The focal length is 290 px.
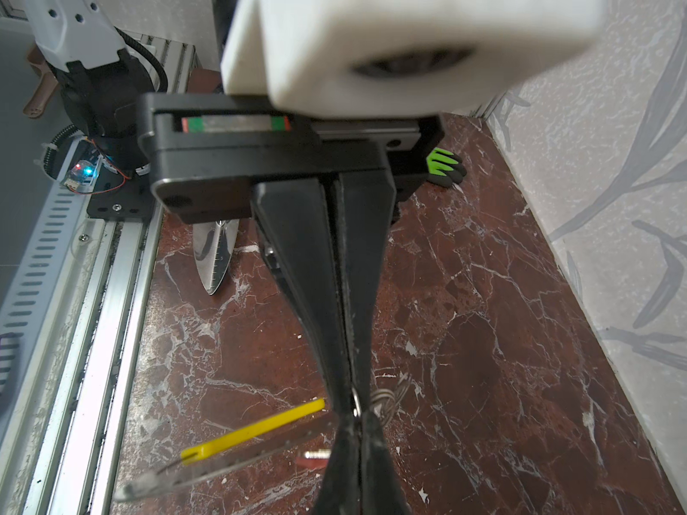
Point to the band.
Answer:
(221, 464)

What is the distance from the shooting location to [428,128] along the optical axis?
0.112m

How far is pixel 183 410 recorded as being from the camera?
1.044 feet

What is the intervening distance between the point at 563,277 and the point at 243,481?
24.46 inches

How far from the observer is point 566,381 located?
1.454 ft

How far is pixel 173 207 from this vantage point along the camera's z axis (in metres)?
0.093

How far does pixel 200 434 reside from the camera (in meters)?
0.311

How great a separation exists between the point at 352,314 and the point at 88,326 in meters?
0.378

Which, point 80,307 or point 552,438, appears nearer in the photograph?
point 80,307

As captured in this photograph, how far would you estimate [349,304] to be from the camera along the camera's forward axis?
97mm

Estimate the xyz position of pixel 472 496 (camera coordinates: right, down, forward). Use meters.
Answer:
(0.156, 0.269, 0.339)

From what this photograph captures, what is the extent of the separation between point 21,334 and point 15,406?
2.69 inches

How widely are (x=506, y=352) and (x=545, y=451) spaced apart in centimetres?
12.6

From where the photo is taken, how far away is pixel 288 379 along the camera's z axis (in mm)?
356

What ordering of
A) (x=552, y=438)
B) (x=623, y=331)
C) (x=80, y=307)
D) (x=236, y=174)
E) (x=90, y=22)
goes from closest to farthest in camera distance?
(x=236, y=174) → (x=90, y=22) → (x=80, y=307) → (x=552, y=438) → (x=623, y=331)

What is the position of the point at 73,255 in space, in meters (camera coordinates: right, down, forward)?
(-0.327, -0.002, 0.367)

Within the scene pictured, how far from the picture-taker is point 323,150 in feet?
0.301

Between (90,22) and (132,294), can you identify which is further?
(132,294)

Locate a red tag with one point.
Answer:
(311, 462)
